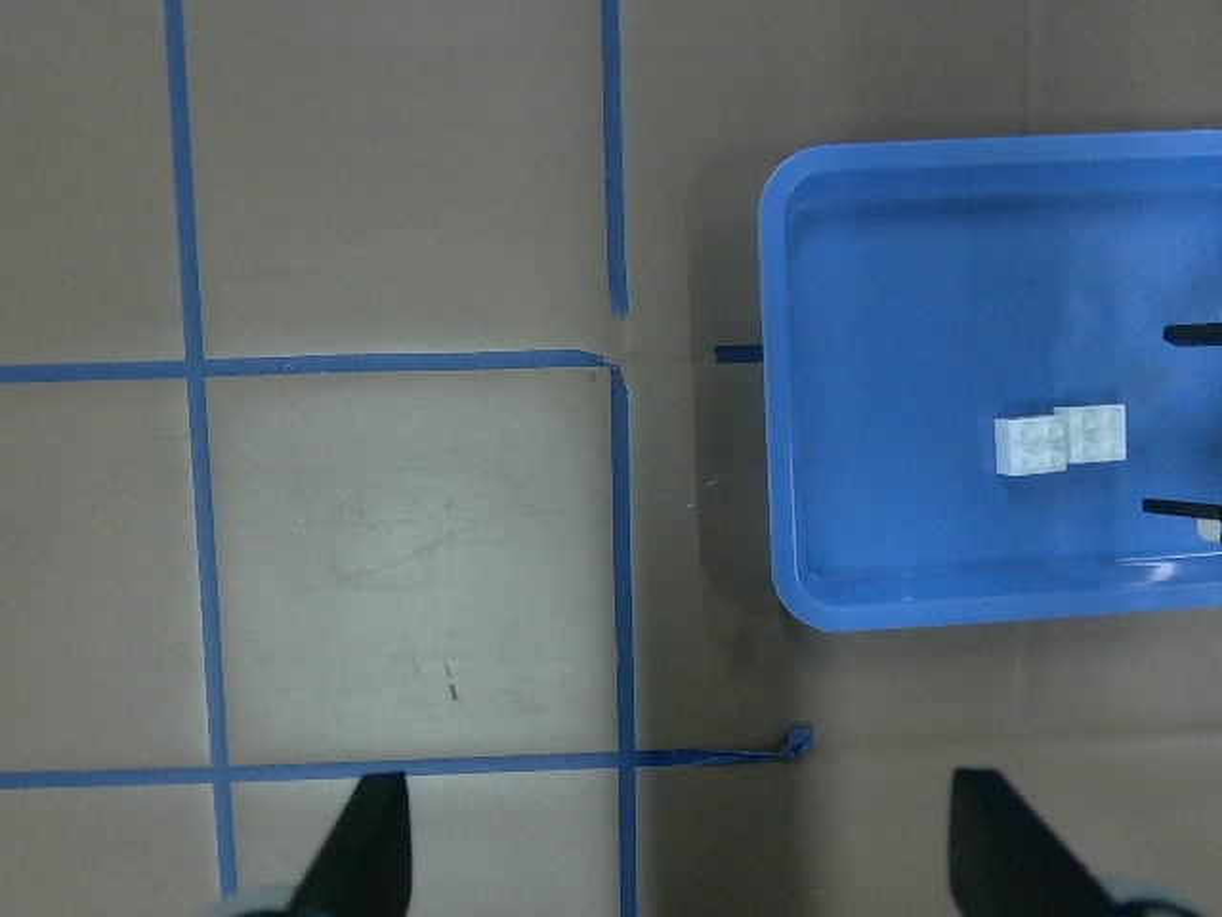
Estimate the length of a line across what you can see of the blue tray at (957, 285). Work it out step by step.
Real size ≈ 26.2 cm
Edge pixels: (988, 141), (1006, 618)
Size in the image = √((1006 - 988)² + (618 - 141)²) = 477 px
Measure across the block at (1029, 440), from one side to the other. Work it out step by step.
Real size ≈ 3.1 cm
Edge pixels: (1028, 418), (1032, 473)
Size in the image = √((1032 - 1028)² + (473 - 418)²) = 55 px
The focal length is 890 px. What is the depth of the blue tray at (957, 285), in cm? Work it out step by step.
Depth = focal length · real size / size in the image = 890 · 26.2 / 477 = 48.9 cm
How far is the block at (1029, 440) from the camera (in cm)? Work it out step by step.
Depth = focal length · real size / size in the image = 890 · 3.1 / 55 = 50.2 cm
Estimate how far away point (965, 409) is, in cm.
51.8
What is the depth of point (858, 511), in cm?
52.1
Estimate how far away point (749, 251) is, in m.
0.51
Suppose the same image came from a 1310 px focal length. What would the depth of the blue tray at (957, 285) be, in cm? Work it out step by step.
Depth = focal length · real size / size in the image = 1310 · 26.2 / 477 = 72.0 cm
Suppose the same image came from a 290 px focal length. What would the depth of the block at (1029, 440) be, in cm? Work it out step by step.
Depth = focal length · real size / size in the image = 290 · 3.1 / 55 = 16.3 cm
